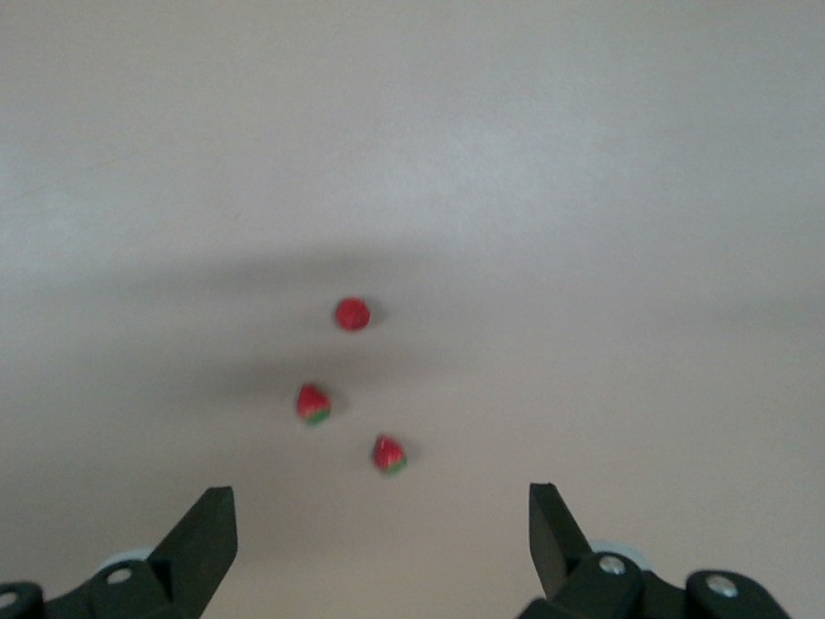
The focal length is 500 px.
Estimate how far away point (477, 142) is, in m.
0.464
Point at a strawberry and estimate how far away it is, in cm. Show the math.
Pixel: (313, 405)
Edge pixels: (299, 395), (327, 417)
Size in pixels = sqrt((327 - 299)^2 + (417 - 395)^2) = 36 px
Actual size ≈ 3.4 cm
Distance from the camera = focal length * actual size / size in pixels = 500 * 3.4 / 36 = 47.2 cm
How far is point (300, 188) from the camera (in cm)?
46.7
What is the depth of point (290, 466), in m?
0.516
